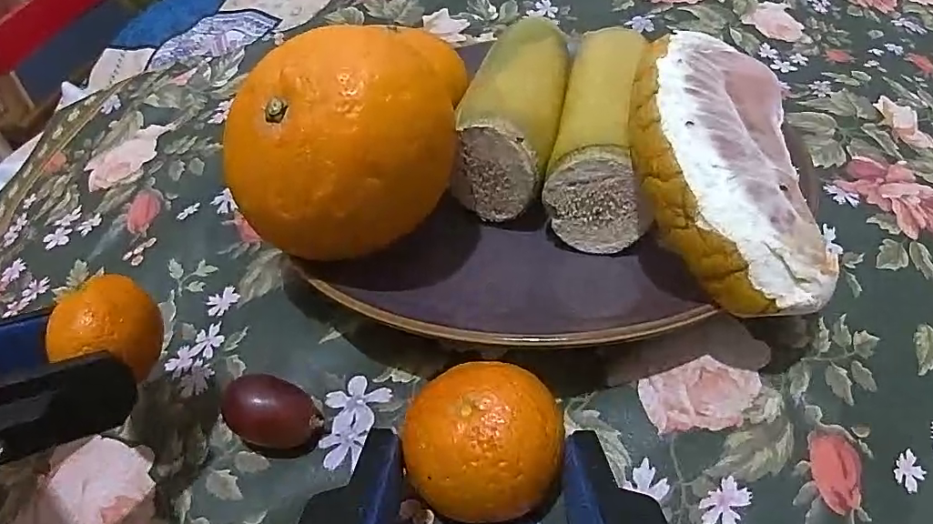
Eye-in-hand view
In normalised coordinates running from -1 at the right edge to +1 at the left edge, is the peeled pomelo segment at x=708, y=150's horizontal coordinate positive or negative? negative
Cutting away the image from the bottom up, is the peeled pomelo segment gone before the orange at x=485, y=429? no
Reading the picture like a line of English text, which of the peeled pomelo segment or the orange at x=485, y=429 would you reach first? the orange
Reading the photo as a north-up map, which of the peeled pomelo segment or the orange at x=485, y=429 would you reach first when walking in from its northern edge? the peeled pomelo segment
